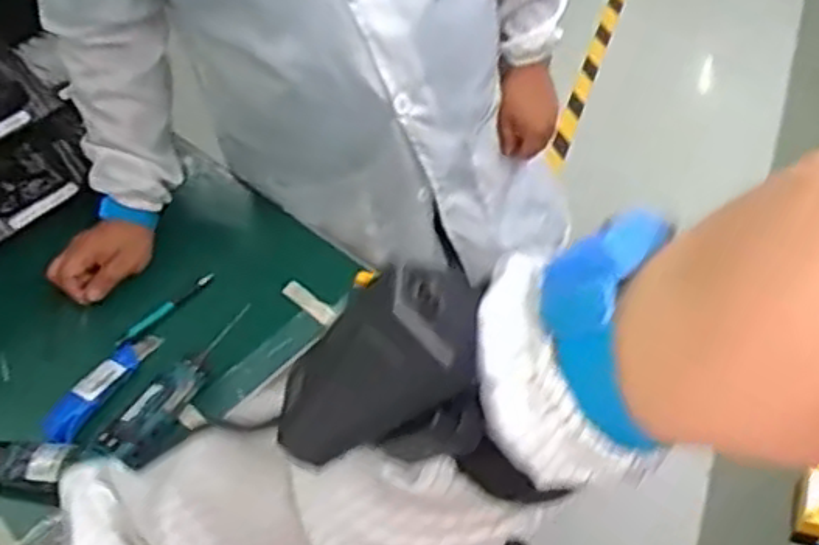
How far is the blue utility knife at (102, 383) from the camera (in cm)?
92.1
